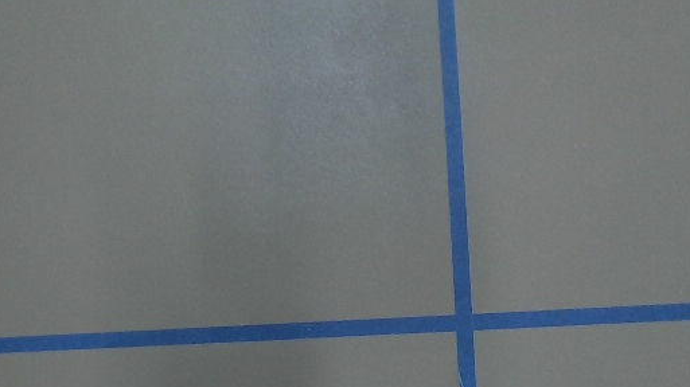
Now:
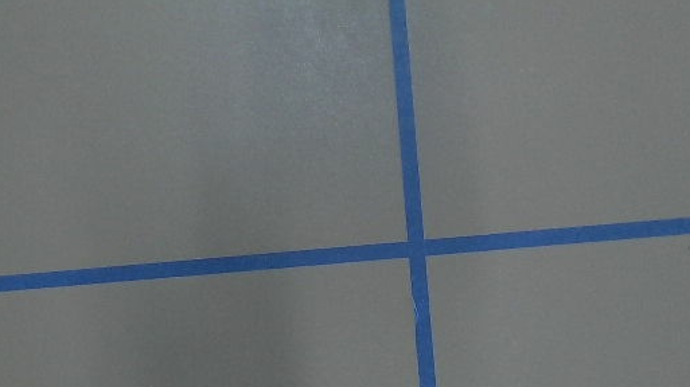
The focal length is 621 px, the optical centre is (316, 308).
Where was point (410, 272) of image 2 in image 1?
[457, 346]
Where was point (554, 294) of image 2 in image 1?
[605, 374]
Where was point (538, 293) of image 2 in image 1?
[588, 372]
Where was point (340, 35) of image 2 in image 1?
[391, 104]
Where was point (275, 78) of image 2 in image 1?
[323, 145]
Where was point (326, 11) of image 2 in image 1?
[377, 79]
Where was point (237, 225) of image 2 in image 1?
[280, 291]
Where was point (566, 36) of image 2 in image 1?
[620, 112]
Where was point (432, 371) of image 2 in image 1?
out of view
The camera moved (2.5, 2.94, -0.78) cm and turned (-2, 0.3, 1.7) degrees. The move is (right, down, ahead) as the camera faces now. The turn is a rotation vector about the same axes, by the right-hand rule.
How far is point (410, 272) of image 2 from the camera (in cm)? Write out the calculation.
In image 1: (457, 346)
Lens distortion: small
Corrected for the turn = (457, 346) rotated by (2, -0.3, -1.7) degrees = (454, 320)
Parallax in y = 320 - 272 = 48 px
Pixels from centre = 320 - 308 = 12 px
Depth = (focal length * move down - pixels from centre * move ahead) / parallax = (621 * 2.94 - 12 * (-0.78)) / 48 = (1825.74 - (-9.36)) / 48 = 1835.1 / 48 = 38.2 cm
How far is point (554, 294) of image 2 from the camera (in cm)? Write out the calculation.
In image 1: (605, 374)
Lens distortion: small
Corrected for the turn = (605, 374) rotated by (2, -0.3, -1.7) degrees = (602, 344)
Parallax in y = 344 - 294 = 50 px
Pixels from centre = 344 - 308 = 36 px
Depth = (focal length * move down - pixels from centre * move ahead) / parallax = (621 * 2.94 - 36 * (-0.78)) / 50 = (1825.74 - (-28.08)) / 50 = 1853.82 / 50 = 37.1 cm
